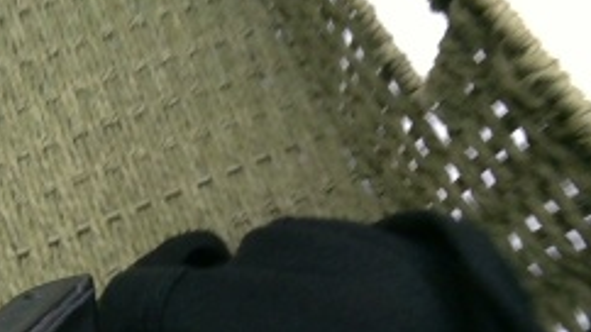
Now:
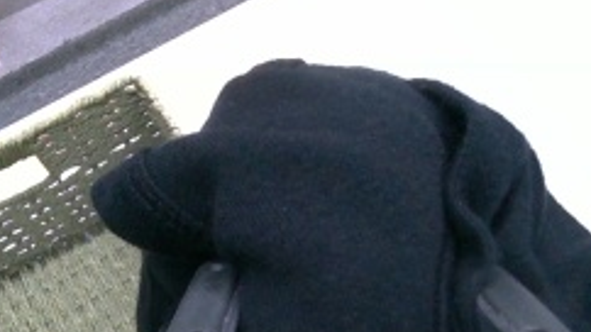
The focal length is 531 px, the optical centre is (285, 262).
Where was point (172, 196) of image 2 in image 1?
moved
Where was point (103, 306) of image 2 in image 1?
[37, 22]
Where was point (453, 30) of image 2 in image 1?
out of view
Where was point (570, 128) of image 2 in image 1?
out of view
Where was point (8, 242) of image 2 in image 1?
out of view
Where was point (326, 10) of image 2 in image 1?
out of view
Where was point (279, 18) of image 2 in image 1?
out of view
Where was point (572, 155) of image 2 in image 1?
out of view
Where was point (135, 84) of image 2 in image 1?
out of view
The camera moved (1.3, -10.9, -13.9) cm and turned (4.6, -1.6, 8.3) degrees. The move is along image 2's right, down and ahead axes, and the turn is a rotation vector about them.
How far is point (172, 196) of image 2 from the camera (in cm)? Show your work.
Same point in image 1: it moved, so can't triangulate
Estimated depth ≈ 10.1 cm
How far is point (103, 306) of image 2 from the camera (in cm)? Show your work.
Same point in image 1: (37, 22)
Lens distortion: small
Corrected for the turn = (37, 22) rotated by (-4.6, 1.6, -8.3) degrees = (34, 109)
Shift in y = 109 − 306 = -197 px
Pixels from centre = 109 − 262 = -153 px
Depth = (focal length × move down − pixels from centre × move ahead) / shift = (531 × (-10.9) − (-153) × (-13.9)) / (-197) = (-5787.9 − 2126.7) / (-197) = -7914.6 / (-197) = 40.2 cm
